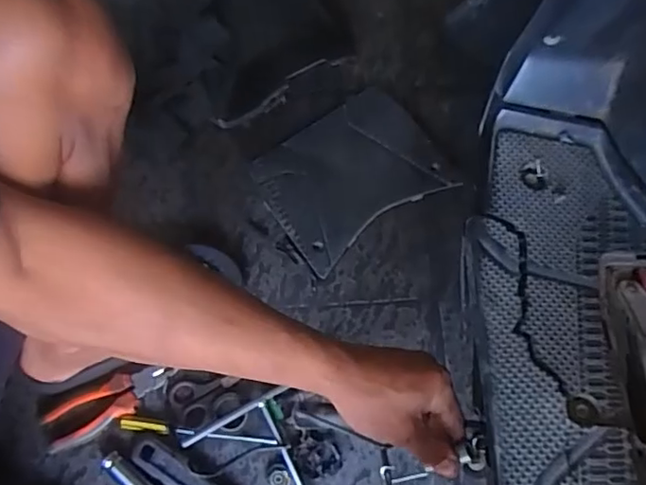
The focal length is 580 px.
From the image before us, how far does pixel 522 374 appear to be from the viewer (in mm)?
407

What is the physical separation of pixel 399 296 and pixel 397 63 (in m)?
0.322

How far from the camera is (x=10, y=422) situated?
0.658 meters

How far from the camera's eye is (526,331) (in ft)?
1.385

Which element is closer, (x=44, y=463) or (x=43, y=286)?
(x=43, y=286)

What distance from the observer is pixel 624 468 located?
0.380 metres

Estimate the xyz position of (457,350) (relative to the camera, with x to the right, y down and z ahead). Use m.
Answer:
(0.161, 0.129, 0.713)

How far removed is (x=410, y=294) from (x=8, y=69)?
52.7cm

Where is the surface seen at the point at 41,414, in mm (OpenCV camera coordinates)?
(-328, 200, 658)

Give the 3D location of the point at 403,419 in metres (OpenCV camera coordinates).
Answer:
(0.060, 0.132, 0.440)

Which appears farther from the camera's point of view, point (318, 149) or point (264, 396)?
point (318, 149)

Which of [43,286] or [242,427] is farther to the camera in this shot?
[242,427]

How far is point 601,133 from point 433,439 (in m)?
0.281

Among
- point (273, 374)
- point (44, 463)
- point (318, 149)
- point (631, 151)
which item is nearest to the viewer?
point (273, 374)

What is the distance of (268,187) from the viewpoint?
29.53 inches

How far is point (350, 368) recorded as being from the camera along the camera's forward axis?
43.5cm

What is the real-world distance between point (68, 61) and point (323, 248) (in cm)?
43.7

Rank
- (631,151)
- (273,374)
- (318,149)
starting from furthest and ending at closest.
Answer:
(318,149) → (631,151) → (273,374)

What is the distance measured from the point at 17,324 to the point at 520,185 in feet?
1.268

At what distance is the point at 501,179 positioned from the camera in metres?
0.479

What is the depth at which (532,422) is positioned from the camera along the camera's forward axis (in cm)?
39.5

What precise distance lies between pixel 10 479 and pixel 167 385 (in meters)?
0.208

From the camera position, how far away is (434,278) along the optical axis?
0.740m
